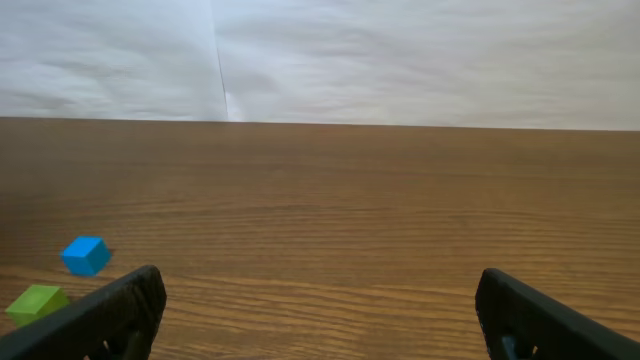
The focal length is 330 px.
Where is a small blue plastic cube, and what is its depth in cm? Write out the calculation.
Position in the image: (85, 255)
Edge pixels: (73, 241), (100, 270)
Apparent span = √((100 − 73)² + (270 − 241)²) = 40 px
Actual span ≈ 3.9 cm
Distance = focal length × actual span ÷ apparent span = 330 × 3.9 ÷ 40 = 32.2 cm
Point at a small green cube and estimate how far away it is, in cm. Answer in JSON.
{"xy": [43, 299], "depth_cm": 26.4}
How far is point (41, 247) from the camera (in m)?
0.358
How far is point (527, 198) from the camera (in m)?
0.429
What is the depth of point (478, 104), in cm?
59.3
